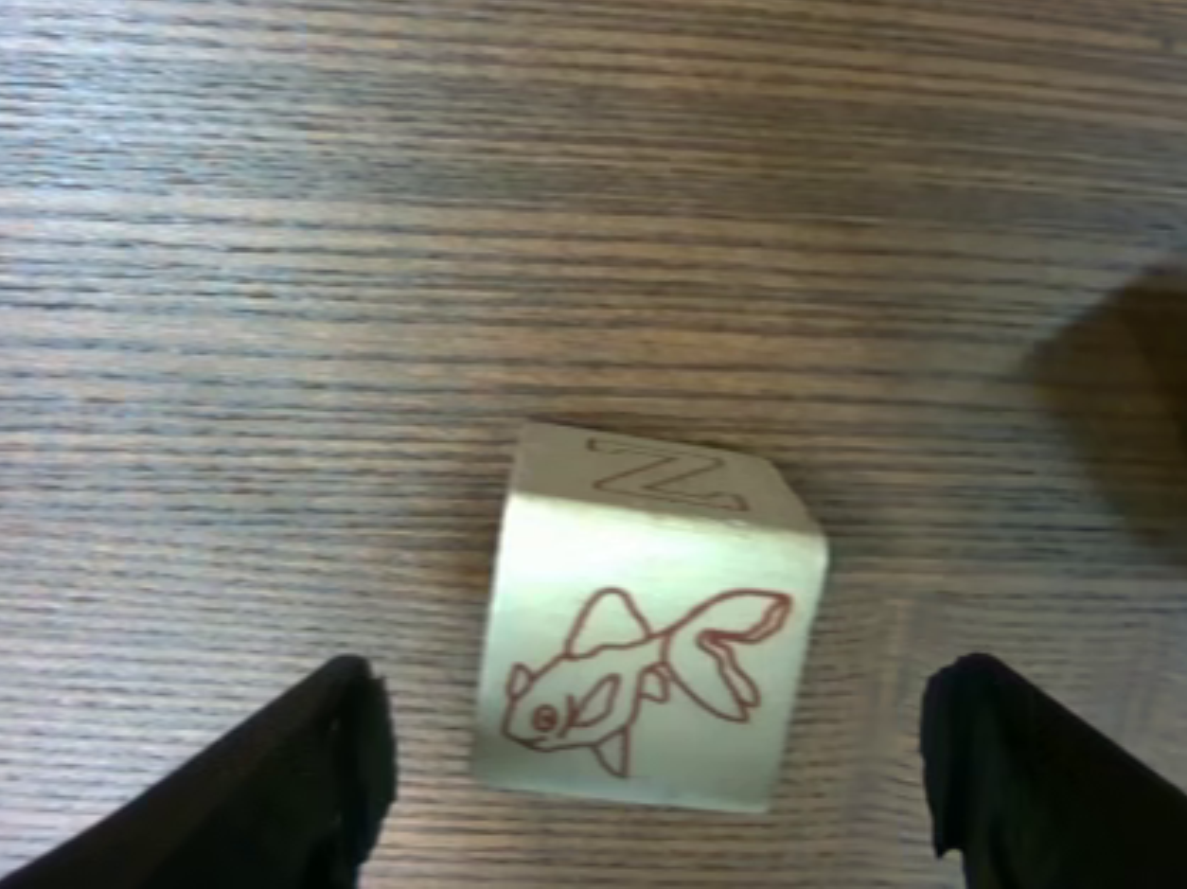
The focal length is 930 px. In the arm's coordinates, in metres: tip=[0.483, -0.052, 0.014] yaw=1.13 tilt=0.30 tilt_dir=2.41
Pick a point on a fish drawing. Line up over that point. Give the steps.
Fish drawing: at (623, 663)
Where the gripper would land: (663, 706)
Gap right in the picture ~ -0.004 m
Gap up in the picture ~ 0.009 m
Picture right, in the arm's axes = (cos(yaw), sin(yaw)) = (cos(1.13), sin(1.13)) = (0.427, 0.904)
Picture up, in the arm's axes = (-sin(yaw), cos(yaw)) = (-0.904, 0.427)
Move = gap right * picture right + gap up * picture up = -0.004 * (0.427, 0.904) + 0.009 * (-0.904, 0.427) = (-0.010, 0.000) m
New position = tip + move = (0.483, -0.052) + (-0.010, 0.000) = (0.473, -0.052) m
Length of the move = sqrt((-0.010)**2 + 0.000**2) = 0.010 m
Lined up to begin with (within 0.02 m)? 0.010 < 0.02, so yes
